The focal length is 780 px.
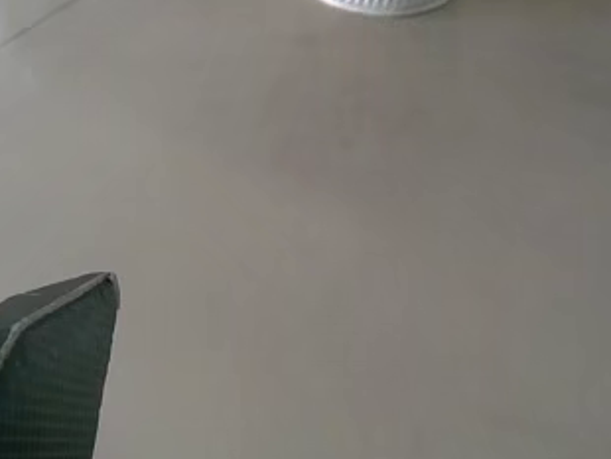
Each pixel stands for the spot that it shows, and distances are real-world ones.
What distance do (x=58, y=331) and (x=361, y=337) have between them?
0.144 metres

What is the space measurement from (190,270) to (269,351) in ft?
0.127

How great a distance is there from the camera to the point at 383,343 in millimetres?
218

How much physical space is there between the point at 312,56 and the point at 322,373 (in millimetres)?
158

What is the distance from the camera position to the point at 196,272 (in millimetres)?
234

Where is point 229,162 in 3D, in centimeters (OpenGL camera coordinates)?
(-2.6, 2.3, -27.2)

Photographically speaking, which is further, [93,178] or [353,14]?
[353,14]

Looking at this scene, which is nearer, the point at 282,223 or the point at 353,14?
the point at 282,223

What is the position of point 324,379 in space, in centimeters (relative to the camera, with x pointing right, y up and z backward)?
(0.5, -4.0, -20.8)

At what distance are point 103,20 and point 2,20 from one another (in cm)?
4.3

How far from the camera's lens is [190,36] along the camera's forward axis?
1.089ft

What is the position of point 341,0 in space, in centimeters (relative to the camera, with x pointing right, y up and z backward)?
(1.7, 10.3, -35.4)

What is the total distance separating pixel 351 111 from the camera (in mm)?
297

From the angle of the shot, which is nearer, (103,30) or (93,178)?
(93,178)

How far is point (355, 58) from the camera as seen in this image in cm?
32.2

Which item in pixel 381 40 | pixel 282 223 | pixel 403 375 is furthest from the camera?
pixel 381 40

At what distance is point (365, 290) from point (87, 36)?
0.178 meters

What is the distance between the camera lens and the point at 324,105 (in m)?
0.298

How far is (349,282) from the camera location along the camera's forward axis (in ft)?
0.765

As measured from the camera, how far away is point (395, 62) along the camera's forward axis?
320mm

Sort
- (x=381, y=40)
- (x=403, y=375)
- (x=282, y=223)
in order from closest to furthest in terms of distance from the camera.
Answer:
(x=403, y=375) → (x=282, y=223) → (x=381, y=40)

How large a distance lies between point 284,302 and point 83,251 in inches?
2.53

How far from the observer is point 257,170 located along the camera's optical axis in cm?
27.0
